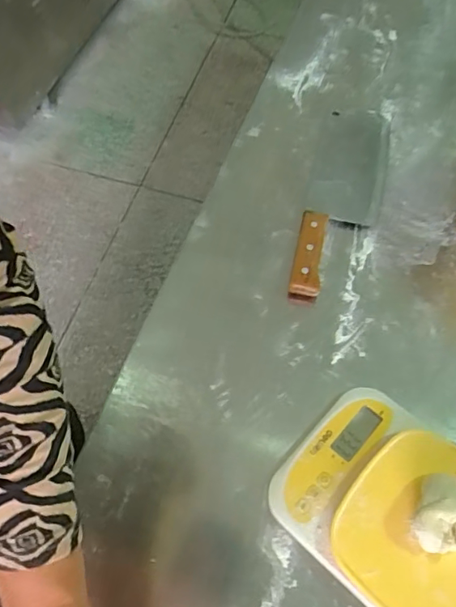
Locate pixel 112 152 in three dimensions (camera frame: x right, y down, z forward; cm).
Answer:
(-35.6, -46.5, 160.9)

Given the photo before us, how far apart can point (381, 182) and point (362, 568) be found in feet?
1.346

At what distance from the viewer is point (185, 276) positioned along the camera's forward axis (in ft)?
1.813

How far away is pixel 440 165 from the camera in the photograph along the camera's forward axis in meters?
0.604

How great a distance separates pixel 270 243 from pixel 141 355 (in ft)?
0.613

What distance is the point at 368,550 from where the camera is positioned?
398 millimetres

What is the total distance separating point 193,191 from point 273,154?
923mm

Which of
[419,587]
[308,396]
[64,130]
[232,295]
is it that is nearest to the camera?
[419,587]

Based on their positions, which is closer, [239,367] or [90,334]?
[239,367]

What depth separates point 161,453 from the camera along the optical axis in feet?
1.548

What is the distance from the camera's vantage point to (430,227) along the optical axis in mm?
568

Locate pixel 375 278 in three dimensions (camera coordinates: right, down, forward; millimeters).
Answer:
(157, -26, 544)

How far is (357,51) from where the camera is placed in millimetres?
687

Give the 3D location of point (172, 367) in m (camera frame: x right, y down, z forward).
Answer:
(-0.056, 0.065, 0.515)

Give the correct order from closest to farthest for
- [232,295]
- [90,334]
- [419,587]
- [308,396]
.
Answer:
[419,587] < [308,396] < [232,295] < [90,334]

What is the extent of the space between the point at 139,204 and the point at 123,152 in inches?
7.54

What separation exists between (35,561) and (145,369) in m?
0.228

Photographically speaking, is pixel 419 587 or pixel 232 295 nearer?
pixel 419 587

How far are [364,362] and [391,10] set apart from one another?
21.65 inches

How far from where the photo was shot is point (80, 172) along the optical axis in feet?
5.260

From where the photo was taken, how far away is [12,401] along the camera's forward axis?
0.306m

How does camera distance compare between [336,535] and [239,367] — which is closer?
[336,535]

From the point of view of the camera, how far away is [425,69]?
69.3 cm
